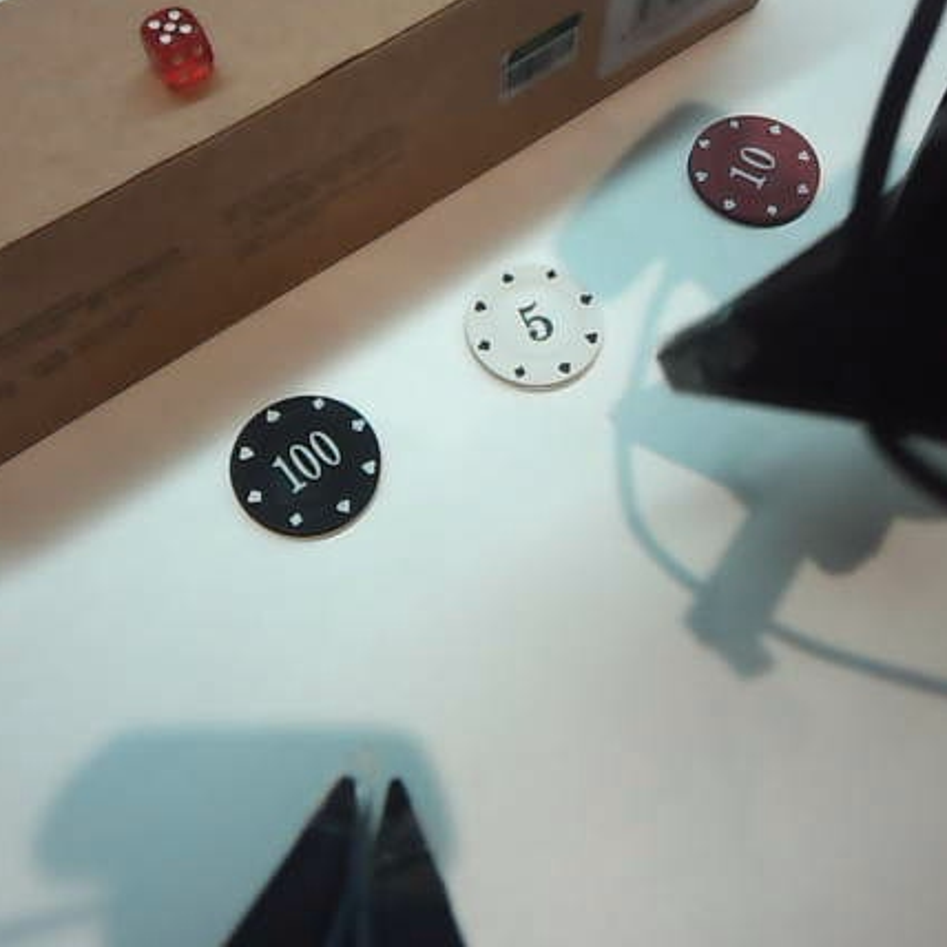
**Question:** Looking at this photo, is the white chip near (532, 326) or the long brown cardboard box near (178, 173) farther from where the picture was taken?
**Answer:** Comparing how far the white chip near (532, 326) and the long brown cardboard box near (178, 173) are from the camera, the farther is the white chip.

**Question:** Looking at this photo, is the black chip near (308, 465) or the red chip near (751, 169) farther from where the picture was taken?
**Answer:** Comparing how far the black chip near (308, 465) and the red chip near (751, 169) are from the camera, the farther is the red chip.

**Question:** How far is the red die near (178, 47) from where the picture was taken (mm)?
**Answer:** The range from the camera to the red die near (178, 47) is 216 millimetres.

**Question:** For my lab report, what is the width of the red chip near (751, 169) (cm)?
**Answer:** The physical width of the red chip near (751, 169) comes out to 3.9 centimetres.

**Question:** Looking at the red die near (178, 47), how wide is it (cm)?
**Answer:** The red die near (178, 47) measures 1.3 centimetres across.

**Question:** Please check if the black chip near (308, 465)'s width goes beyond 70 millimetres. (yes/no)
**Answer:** no

